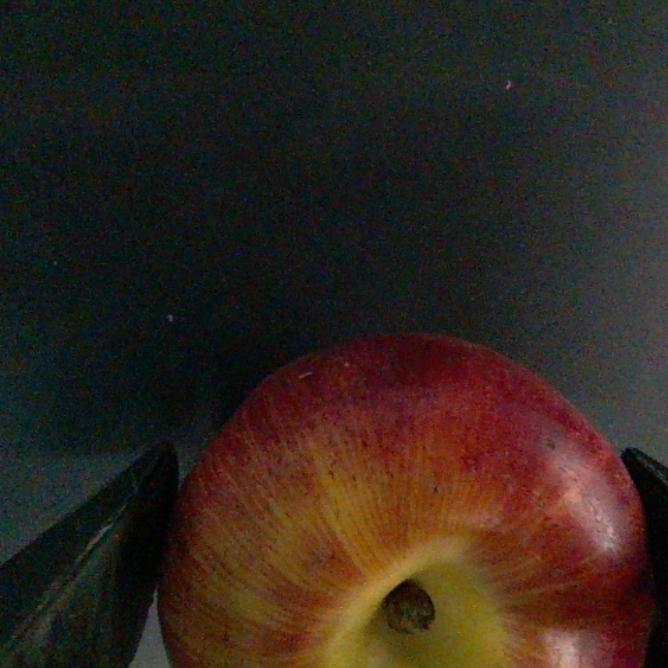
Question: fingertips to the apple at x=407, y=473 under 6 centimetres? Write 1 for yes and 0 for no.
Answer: 1

